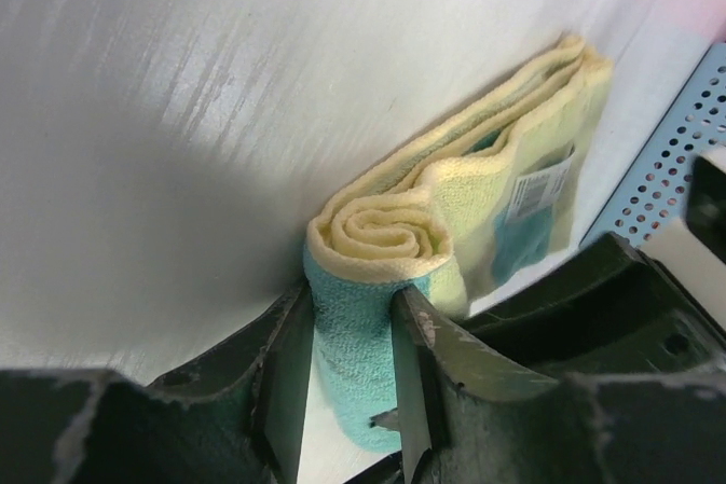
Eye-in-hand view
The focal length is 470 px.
Q1. Ignoring left-right and up-down, how far ahead of the fingers along the tool axis is the towel at pixel (440, 222), in centimeters? No need to be exact.
A1. ~1 cm

Q2. In this picture, the towel at pixel (440, 222) is left of the gripper or right?
A2. right

